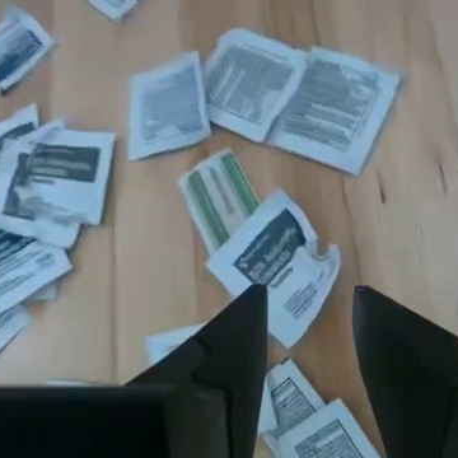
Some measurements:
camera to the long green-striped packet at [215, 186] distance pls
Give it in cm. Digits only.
20.8
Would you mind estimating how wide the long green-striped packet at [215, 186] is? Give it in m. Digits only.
0.033
